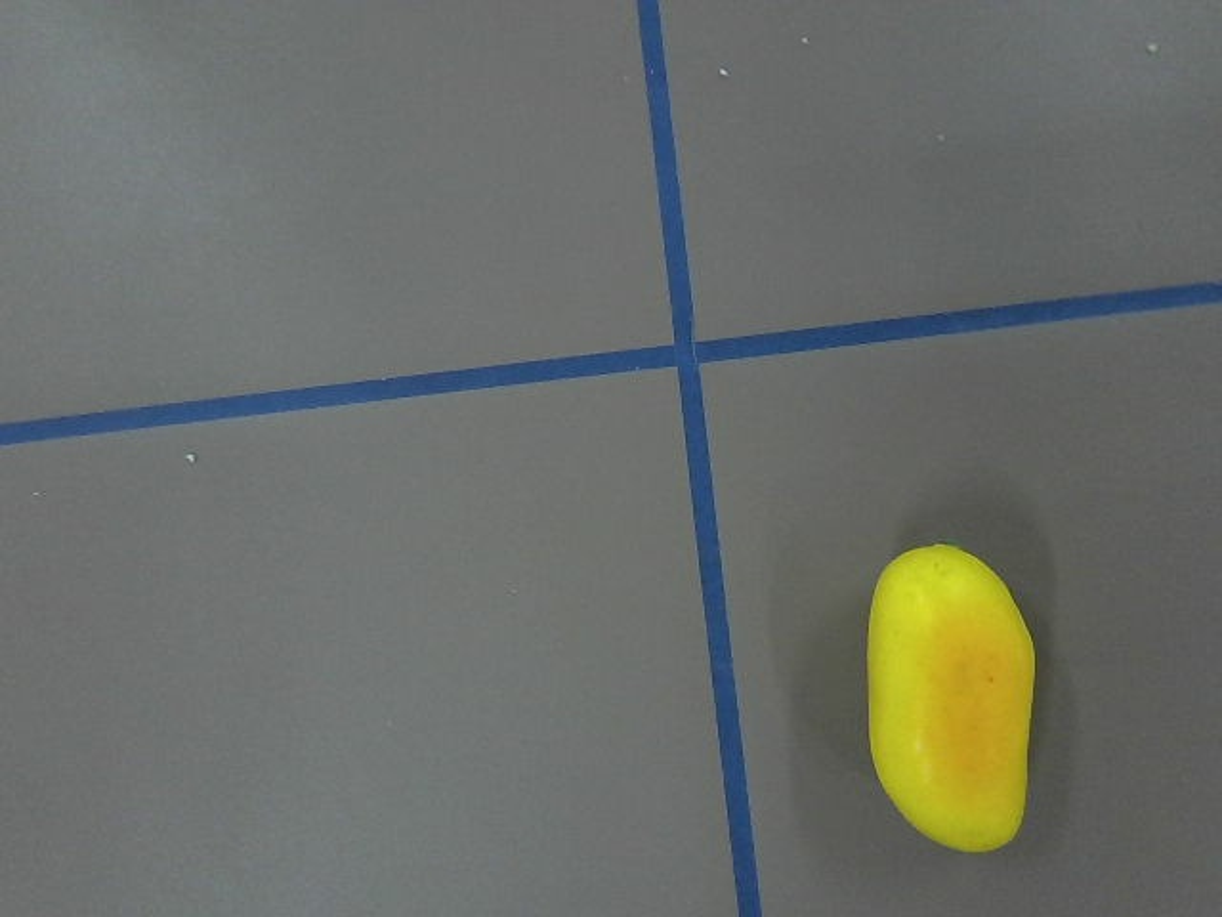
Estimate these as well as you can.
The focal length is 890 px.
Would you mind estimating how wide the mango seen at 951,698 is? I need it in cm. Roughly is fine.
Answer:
approximately 6cm
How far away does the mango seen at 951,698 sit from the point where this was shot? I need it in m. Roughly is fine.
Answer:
approximately 0.33m
